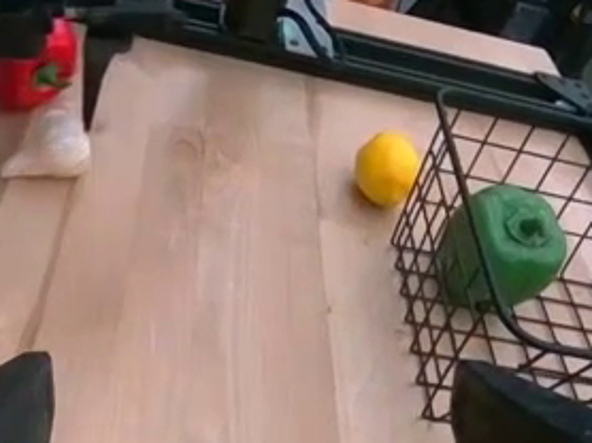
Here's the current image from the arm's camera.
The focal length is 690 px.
Moving a pointer leftward across the image, is the whitish bulb reached after the green pepper at (x=505, y=211)?
yes
If you swept your gaze across the photo from one side edge to the other, which edge, right or left, should you start from to reach the whitish bulb as late as possible?
right
Turn the picture a quarter turn counterclockwise: would the green pepper at (x=505, y=211) be above or below the lemon?
above
Taking min over x of the image's centre point and the lemon, which would be picked, the object or the centre?
the centre
